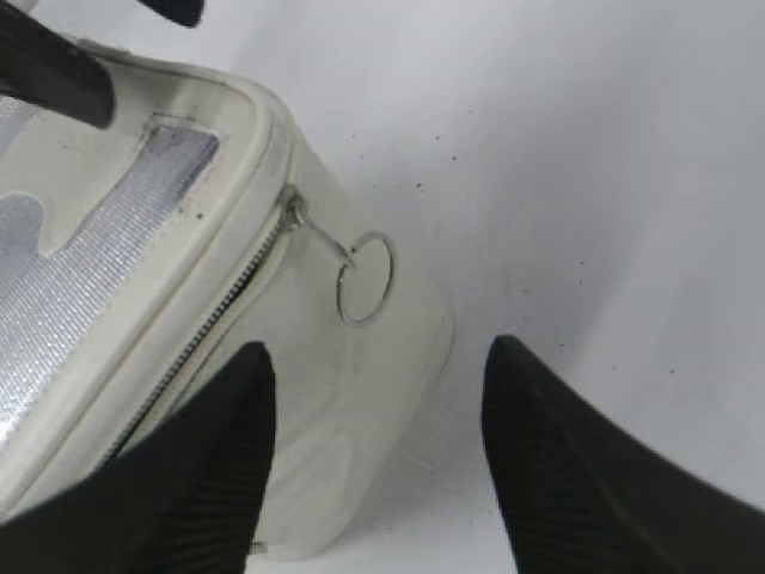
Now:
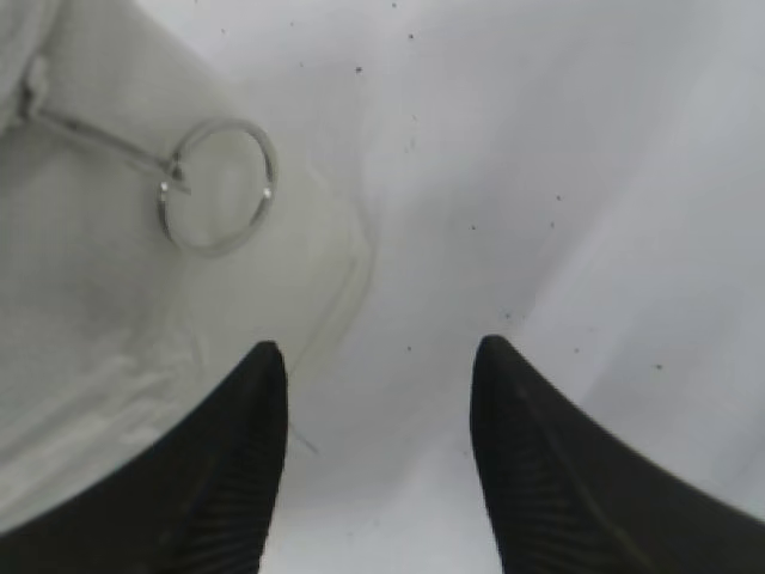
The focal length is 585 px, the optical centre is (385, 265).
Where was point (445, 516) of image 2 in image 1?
hidden
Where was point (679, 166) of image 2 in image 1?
[634, 200]
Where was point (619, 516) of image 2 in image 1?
on the gripper
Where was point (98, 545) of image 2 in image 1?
on the gripper
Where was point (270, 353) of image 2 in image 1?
on the gripper
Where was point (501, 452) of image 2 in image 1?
on the gripper
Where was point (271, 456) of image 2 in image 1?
on the gripper
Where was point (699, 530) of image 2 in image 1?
on the gripper
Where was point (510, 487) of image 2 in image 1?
on the gripper
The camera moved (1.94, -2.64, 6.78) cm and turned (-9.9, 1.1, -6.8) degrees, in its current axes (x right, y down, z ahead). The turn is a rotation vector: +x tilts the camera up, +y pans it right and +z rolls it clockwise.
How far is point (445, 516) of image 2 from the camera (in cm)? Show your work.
Same point in image 1: hidden, so can't triangulate
Depth ≈ 15.4 cm
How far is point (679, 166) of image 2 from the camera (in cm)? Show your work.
Same point in image 1: (634, 200)
Lens distortion: small
With the camera's turn undone = (634, 200) rotated by (9.9, -1.1, 6.8) degrees = (640, 126)
Parallax in y = 126 - 166 = -40 px
Pixels from centre = 126 - 265 = -139 px
Depth = (focal length * move down - pixels from centre * move ahead) / parallax = (585 * (-2.64) - (-139) * 6.78) / (-40) = (-1544.4 - (-942.42)) / (-40) = -601.98 / (-40) = 15.0 cm
